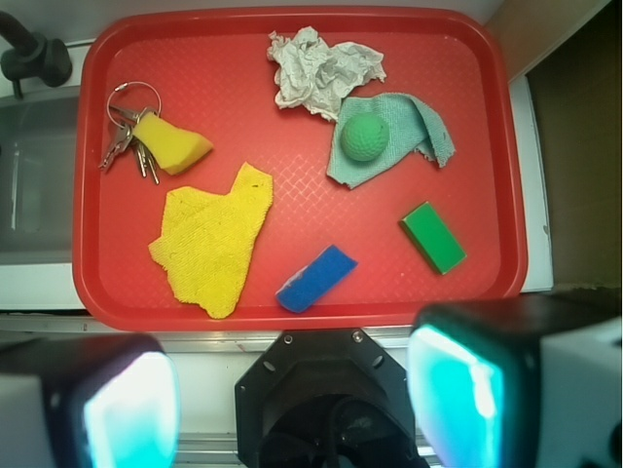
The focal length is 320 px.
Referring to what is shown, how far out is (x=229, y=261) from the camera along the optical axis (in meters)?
0.284

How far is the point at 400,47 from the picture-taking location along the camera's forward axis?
30.6 centimetres

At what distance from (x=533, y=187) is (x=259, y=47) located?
0.300 metres

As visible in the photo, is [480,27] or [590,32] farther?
[480,27]

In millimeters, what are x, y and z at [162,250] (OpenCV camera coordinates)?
(-119, 10, 284)

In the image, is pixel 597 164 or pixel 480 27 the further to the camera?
pixel 480 27

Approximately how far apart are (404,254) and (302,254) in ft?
0.306

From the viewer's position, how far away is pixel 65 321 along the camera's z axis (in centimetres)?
28.8

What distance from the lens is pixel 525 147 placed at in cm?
30.2

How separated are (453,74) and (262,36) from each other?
0.191 meters

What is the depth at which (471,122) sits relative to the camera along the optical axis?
0.301m

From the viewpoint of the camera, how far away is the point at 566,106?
0.877ft

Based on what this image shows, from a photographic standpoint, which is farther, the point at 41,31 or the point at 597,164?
the point at 41,31

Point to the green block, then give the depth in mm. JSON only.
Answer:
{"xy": [432, 238], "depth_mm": 281}

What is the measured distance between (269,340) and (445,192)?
0.212 metres

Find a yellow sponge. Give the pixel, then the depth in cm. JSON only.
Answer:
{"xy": [174, 142], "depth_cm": 27.2}

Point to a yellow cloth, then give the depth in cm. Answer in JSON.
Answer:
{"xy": [211, 234], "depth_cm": 28.4}

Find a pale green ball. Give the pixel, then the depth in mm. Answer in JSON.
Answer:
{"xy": [363, 135], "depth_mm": 259}

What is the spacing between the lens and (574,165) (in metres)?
0.266

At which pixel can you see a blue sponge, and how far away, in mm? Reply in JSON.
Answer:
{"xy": [316, 277], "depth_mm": 279}

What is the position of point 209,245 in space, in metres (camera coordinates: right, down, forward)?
(-0.076, 0.006, 0.283)

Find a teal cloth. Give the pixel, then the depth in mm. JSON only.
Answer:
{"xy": [419, 121], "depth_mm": 285}

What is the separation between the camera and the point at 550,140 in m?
0.290
